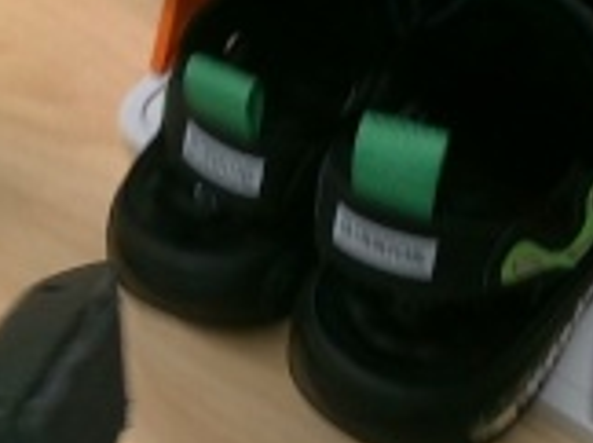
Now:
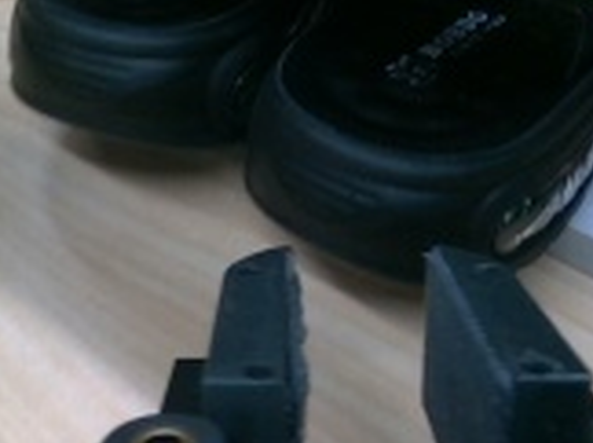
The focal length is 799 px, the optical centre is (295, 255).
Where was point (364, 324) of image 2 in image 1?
out of view
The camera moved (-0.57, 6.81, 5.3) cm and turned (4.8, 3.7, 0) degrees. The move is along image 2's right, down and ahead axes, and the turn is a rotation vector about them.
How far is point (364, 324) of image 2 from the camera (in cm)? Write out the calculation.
Match in image 1: out of view, so can't triangulate
Estimated depth ≈ 18.3 cm
